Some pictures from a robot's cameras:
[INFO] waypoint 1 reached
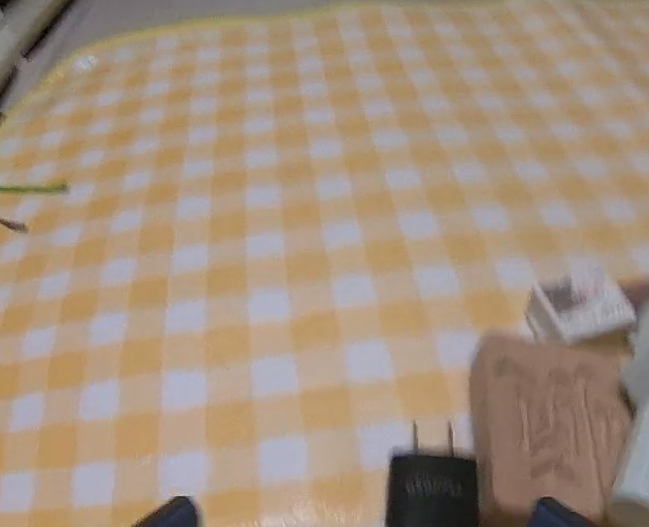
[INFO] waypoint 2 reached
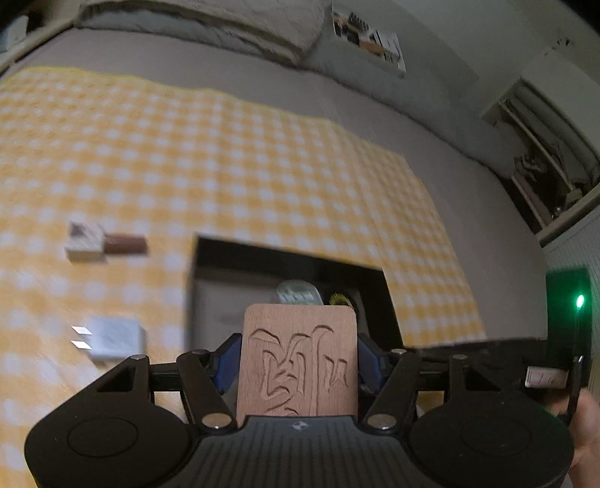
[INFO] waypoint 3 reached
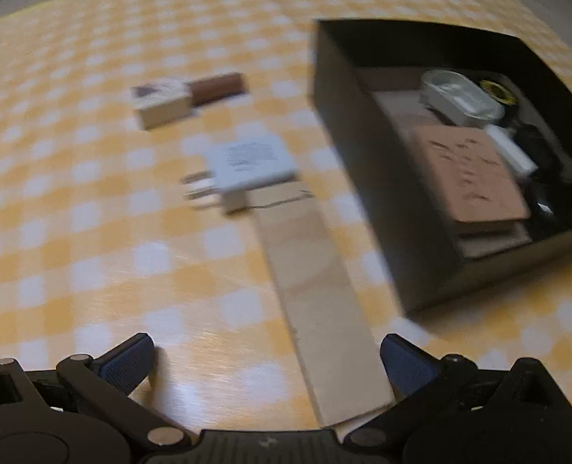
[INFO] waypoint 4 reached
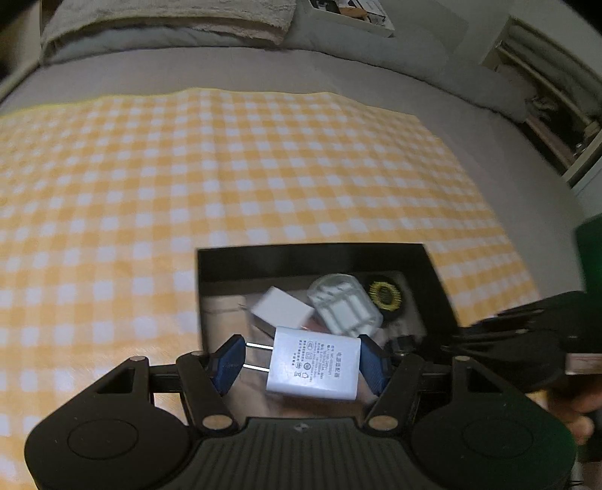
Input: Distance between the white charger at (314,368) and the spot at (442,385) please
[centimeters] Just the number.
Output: 6.6
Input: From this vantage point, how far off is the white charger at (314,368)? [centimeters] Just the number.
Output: 13.6
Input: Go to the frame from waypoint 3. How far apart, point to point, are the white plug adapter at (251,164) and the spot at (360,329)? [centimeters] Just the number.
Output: 10.2
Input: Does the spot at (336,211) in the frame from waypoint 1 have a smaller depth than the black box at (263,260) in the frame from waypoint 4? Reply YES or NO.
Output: NO
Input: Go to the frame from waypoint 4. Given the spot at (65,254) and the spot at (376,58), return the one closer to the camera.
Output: spot at (65,254)
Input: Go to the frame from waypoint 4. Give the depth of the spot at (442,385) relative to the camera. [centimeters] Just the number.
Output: 8.7
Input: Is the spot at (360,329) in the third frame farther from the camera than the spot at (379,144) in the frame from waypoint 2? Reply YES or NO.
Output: NO
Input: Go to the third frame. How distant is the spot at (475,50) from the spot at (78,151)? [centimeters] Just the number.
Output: 32.0
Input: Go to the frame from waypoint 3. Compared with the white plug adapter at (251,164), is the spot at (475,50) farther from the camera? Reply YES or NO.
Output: YES
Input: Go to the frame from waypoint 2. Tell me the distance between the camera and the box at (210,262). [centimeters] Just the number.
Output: 24.2
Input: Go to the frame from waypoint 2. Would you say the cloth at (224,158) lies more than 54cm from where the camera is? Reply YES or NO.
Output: NO
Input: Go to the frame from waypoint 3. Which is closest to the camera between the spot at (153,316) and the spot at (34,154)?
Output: spot at (153,316)
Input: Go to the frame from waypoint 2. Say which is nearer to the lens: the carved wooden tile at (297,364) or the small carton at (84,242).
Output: carved wooden tile
